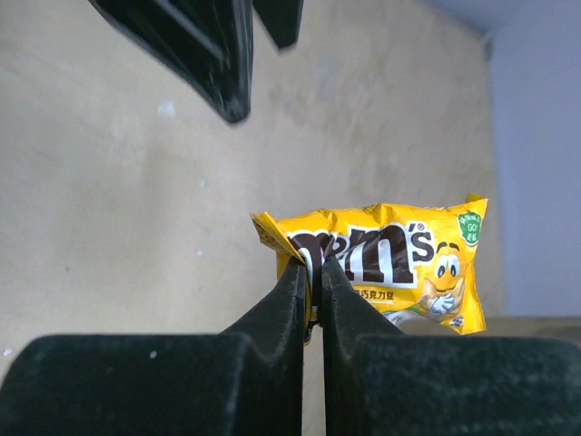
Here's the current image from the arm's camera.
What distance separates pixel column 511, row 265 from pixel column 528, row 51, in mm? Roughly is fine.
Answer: 380
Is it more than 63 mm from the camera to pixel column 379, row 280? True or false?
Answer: True.
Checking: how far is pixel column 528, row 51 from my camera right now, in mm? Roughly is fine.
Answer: 664
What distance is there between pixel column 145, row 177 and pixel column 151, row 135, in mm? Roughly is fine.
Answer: 44
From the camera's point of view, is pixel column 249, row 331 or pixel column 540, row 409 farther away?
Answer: pixel column 249, row 331
